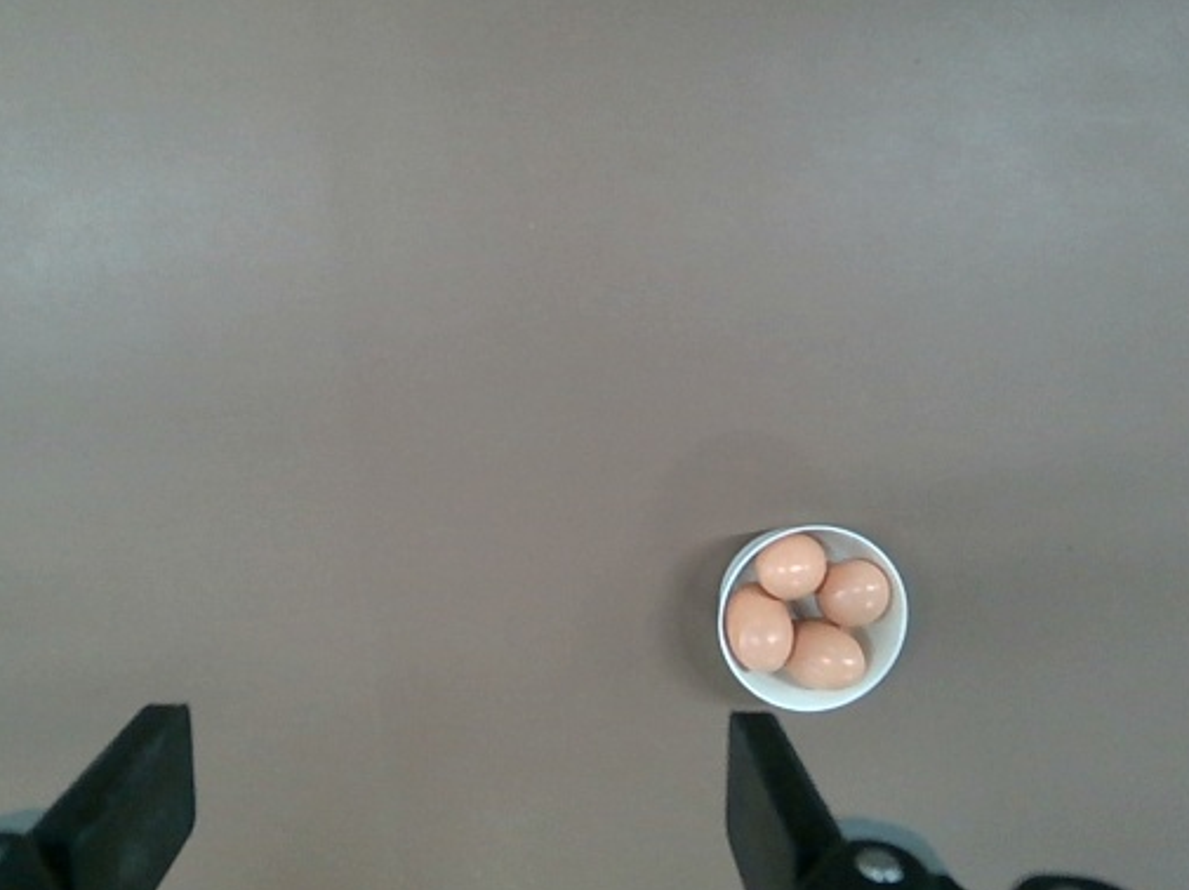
the egg near (x=761, y=629) camera range: 56 cm.
the egg near (x=761, y=629) - width: 4 cm.
range to the bowl near (x=881, y=641): 57 cm.
